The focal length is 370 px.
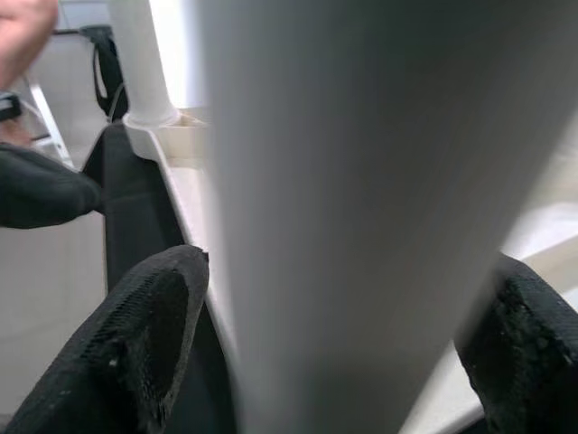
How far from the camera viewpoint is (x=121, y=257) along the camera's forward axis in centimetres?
26.8

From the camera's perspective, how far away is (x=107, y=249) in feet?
0.92

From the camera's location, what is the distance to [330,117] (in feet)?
0.21

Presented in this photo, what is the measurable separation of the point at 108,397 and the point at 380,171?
0.197 ft

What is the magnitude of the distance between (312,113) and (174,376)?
0.06 meters

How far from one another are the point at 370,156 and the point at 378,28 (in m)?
0.02

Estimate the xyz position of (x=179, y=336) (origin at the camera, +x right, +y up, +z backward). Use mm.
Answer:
(-24, -26, -79)

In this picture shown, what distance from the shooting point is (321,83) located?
60 mm

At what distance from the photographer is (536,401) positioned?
0.207 ft

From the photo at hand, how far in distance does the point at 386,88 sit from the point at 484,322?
52 millimetres

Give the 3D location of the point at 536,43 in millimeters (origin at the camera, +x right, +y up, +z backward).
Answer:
(35, 24, -51)

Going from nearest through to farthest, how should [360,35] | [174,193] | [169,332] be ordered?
1. [360,35]
2. [169,332]
3. [174,193]

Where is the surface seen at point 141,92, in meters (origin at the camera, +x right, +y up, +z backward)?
(-0.150, 0.125, -0.370)

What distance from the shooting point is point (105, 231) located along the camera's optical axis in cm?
29.8

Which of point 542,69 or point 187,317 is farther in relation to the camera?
point 187,317

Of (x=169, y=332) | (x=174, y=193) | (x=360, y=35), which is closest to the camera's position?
(x=360, y=35)

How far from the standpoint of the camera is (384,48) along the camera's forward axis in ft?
0.18

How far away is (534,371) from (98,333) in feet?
0.25

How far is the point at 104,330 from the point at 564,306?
0.08 meters

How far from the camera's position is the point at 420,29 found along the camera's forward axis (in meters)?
0.05

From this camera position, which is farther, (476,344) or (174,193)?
(174,193)

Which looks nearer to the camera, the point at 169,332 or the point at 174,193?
the point at 169,332

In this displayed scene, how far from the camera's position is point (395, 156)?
0.06 m
